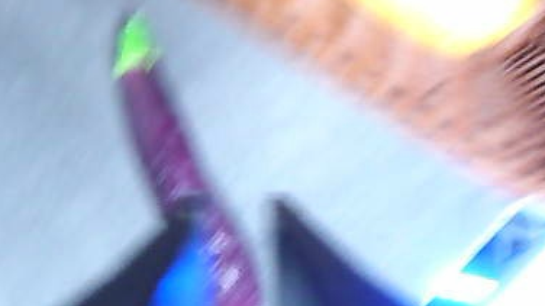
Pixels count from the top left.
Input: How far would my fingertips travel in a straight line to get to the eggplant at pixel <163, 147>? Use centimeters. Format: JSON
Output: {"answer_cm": 20.4}
